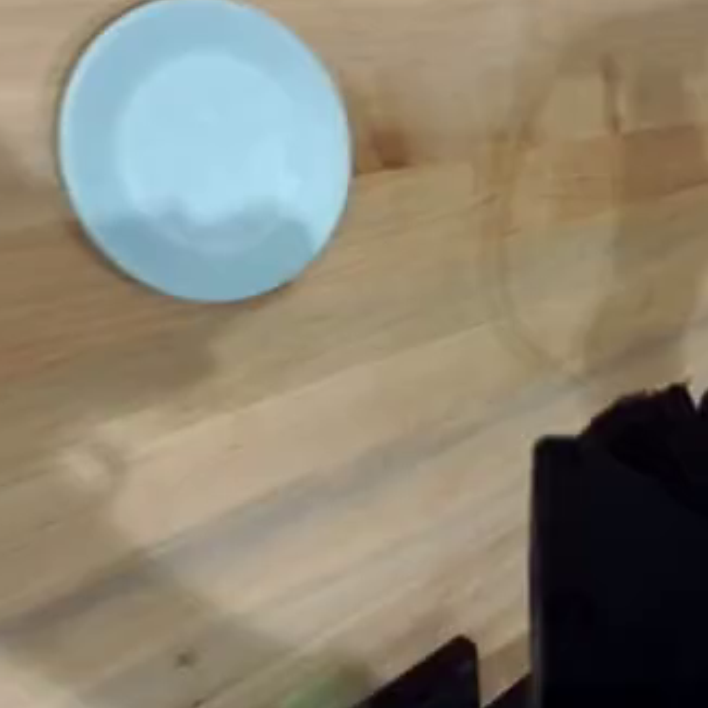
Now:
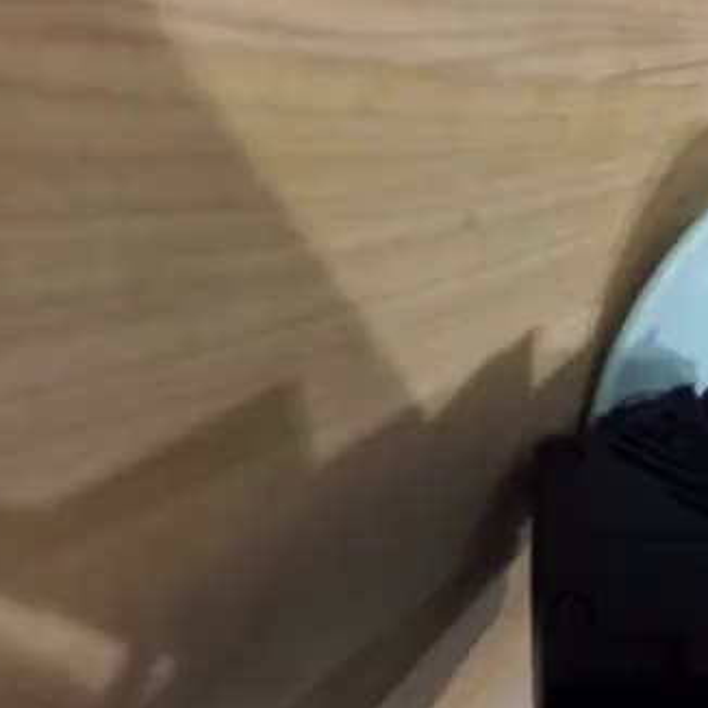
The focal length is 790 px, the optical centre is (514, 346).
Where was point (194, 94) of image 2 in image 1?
out of view
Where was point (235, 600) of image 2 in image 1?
out of view
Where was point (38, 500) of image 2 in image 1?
out of view
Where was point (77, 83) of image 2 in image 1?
out of view
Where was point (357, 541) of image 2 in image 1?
out of view
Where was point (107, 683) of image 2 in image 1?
out of view
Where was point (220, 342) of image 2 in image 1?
out of view
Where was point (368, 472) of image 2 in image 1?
out of view
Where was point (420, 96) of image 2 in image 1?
out of view
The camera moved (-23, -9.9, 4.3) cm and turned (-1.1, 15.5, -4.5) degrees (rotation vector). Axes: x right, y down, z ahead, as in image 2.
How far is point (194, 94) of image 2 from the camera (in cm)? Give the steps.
Match in image 1: out of view, so can't triangulate
Depth ≈ 7.1 cm
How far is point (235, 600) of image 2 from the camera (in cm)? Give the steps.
Match in image 1: out of view, so can't triangulate
Depth ≈ 9.8 cm
